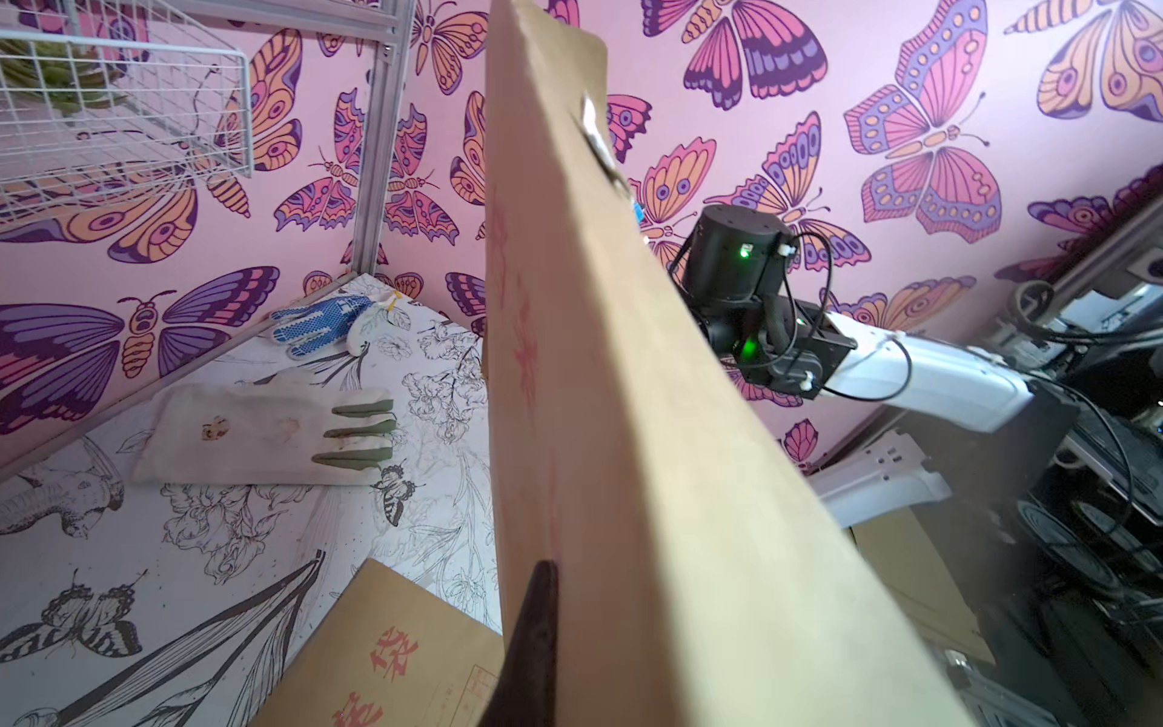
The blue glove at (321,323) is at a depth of 663 millimeters.
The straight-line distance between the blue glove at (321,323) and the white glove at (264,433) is 208 millimeters.
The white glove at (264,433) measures 133 millimeters across.
